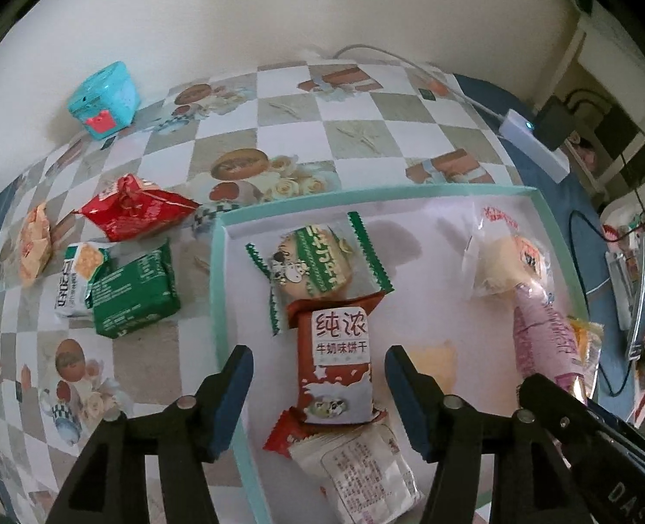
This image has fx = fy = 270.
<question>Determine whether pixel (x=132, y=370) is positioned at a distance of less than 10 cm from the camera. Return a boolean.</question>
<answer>False</answer>
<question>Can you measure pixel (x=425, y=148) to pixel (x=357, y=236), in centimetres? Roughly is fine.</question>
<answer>14 cm.</answer>
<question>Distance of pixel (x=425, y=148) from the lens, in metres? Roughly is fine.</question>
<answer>0.24 m.</answer>
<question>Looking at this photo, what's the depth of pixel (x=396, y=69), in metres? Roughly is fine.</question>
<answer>0.30 m.</answer>
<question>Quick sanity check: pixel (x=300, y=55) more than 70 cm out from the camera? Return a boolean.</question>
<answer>False</answer>
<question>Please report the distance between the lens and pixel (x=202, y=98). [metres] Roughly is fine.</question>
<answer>0.27 m.</answer>
